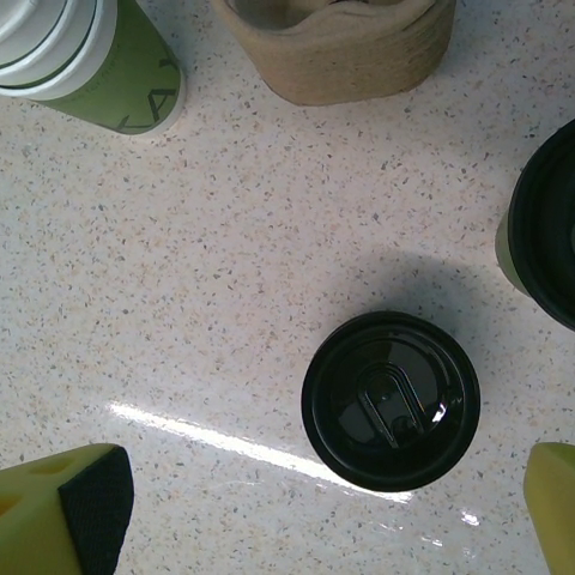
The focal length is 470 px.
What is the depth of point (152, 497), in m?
0.322
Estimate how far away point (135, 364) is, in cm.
32.2
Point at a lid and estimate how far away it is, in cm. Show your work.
Position in the image: (392, 404)
Edge pixels: (311, 363), (470, 442)
Span in pixels = sqrt((470 - 311)**2 + (442 - 363)**2) = 178 px
Actual span ~ 8.9 cm
Distance = focal length * actual span / span in pixels = 470 * 8.9 / 178 = 23.5 cm
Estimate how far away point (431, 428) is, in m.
0.247
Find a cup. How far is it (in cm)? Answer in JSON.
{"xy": [56, 50], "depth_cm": 19.3}
